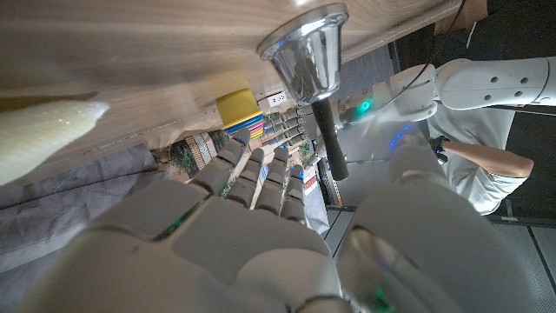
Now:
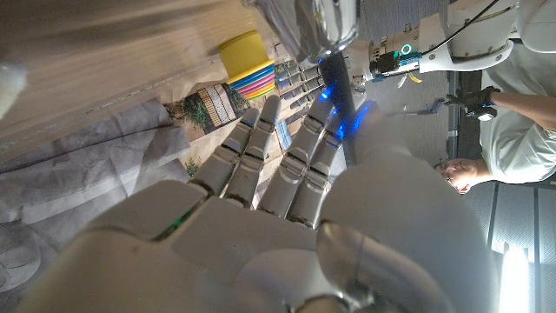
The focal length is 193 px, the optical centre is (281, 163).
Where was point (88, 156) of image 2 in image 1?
[61, 201]
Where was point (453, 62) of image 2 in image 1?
[400, 115]
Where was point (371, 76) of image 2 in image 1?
[341, 125]
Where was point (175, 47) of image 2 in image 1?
[189, 98]
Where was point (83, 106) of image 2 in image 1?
[87, 146]
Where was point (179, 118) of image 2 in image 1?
[164, 163]
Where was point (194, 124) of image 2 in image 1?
[179, 169]
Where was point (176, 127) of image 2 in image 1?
[161, 171]
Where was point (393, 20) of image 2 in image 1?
[354, 85]
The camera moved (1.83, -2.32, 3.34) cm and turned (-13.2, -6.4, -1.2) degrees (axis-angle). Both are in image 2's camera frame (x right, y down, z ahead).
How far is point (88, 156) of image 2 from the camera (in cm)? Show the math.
Match in image 1: (61, 201)
Lens distortion: small
Without the rotation = (61, 201) rotated by (13.2, 6.4, 1.2) degrees = (107, 151)
Disparity in x = 107 - 88 = 19 px
Pixels from centre = 107 - 281 = -174 px
Depth = (focal length × move right - pixels from centre × move ahead) / disparity = (193 × 1.83 - (-174) × 3.34) / 19 = (353.19 - (-581.16)) / 19 = 934.35 / 19 = 49.2 cm
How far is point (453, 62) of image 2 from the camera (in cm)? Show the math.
Match in image 1: (400, 115)
Lens distortion: small, but non-square pixels can throw off triangulation
Depth by eye ≈ 27.8 cm
